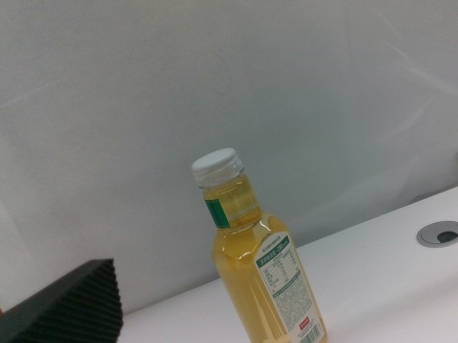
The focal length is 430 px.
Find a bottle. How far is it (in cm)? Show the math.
Location: (256, 257)
Edges: (217, 267), (291, 238)
Size in pixels = sqrt((291 - 217)^2 + (267 - 238)^2) = 79 px
Physical size: about 6.6 cm
Distance from the camera = focal length * physical size / size in pixels = 430 * 6.6 / 79 = 35.9 cm
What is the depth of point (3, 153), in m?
0.518
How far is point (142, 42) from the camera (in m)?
0.515
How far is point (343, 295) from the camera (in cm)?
46.3
